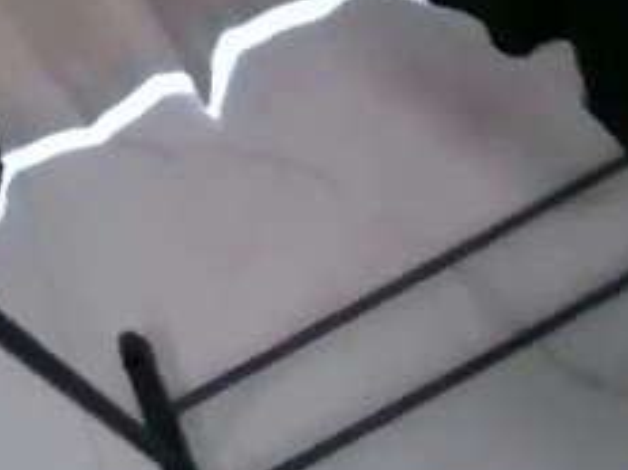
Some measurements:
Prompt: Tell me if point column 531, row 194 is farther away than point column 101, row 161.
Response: No.

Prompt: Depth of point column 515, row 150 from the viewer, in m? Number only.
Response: 1.24

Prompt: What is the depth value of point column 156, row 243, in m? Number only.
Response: 1.30

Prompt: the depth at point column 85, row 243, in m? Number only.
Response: 1.33

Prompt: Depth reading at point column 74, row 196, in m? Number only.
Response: 1.38

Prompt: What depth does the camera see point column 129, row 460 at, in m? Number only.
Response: 1.14

